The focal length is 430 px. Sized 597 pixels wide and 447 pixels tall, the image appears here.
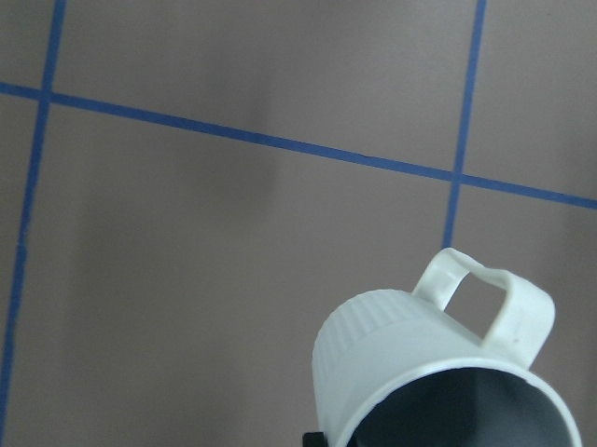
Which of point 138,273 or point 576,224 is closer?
point 138,273

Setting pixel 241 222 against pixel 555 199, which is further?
pixel 555 199

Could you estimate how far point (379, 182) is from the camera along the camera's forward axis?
1.411 feet

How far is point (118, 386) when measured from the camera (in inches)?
16.06

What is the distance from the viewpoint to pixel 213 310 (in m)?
0.415

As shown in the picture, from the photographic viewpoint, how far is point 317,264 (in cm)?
42.5

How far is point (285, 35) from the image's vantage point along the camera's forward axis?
0.417m

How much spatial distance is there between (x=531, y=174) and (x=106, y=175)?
0.420m

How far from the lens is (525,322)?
0.165 m

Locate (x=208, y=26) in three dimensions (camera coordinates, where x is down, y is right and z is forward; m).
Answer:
(-0.189, -0.085, 0.410)

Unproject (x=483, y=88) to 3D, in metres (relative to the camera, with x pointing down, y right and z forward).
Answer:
(-0.140, 0.187, 0.439)

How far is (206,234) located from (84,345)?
153 mm

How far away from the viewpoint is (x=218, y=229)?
0.415m

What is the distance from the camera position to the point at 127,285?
0.407 m

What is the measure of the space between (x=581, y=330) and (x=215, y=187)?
1.335 ft

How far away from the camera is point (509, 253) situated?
0.446 metres

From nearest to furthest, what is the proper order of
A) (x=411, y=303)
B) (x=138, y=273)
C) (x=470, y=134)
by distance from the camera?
(x=411, y=303), (x=138, y=273), (x=470, y=134)

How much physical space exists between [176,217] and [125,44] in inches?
6.60

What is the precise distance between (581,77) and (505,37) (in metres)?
0.093

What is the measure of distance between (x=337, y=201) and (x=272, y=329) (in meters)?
0.140

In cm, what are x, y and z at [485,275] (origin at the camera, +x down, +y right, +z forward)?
(2.1, 8.1, 19.0)

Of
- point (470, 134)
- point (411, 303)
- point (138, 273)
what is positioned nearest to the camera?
point (411, 303)
